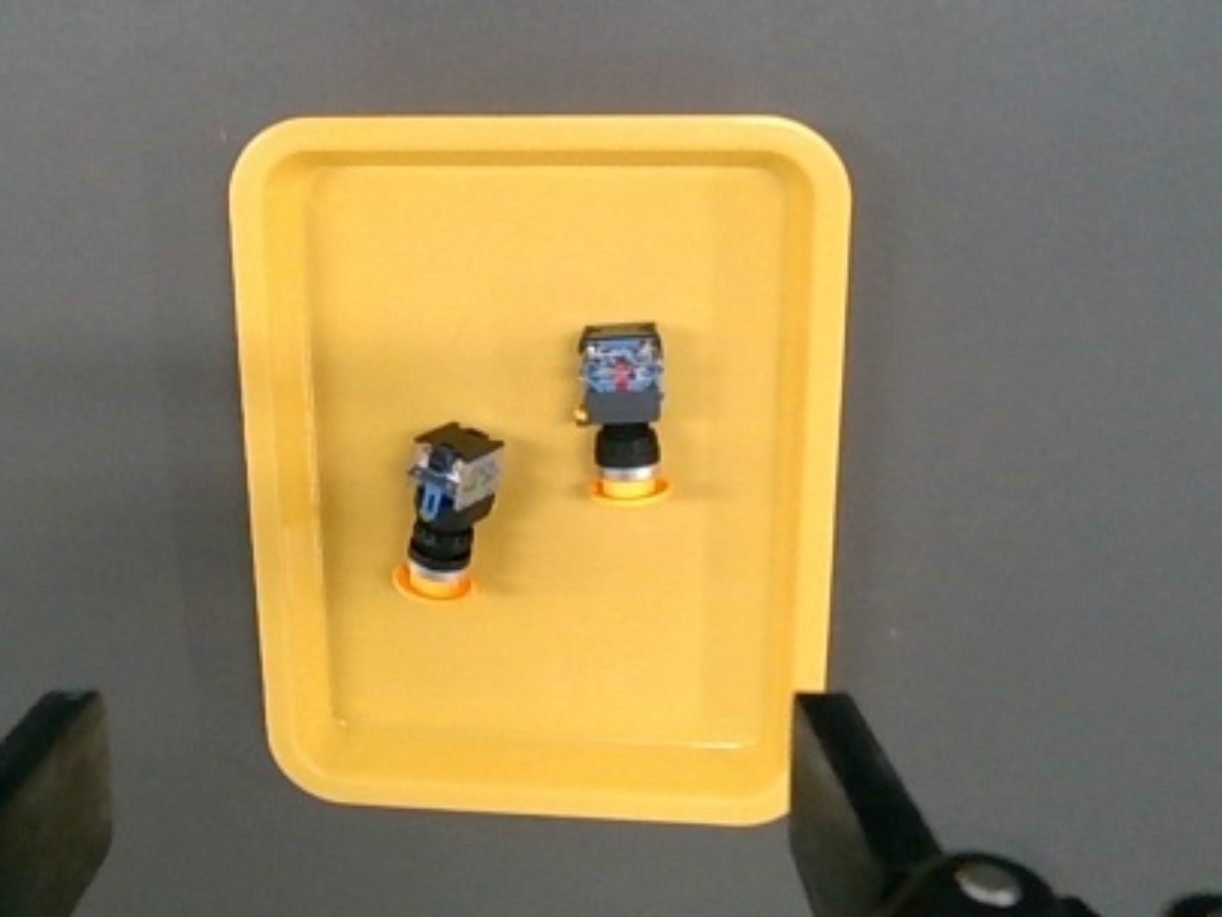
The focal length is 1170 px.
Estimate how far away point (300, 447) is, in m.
0.553
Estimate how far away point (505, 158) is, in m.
0.514
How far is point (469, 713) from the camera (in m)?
0.586
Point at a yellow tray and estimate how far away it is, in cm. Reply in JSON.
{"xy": [423, 260], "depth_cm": 53.6}
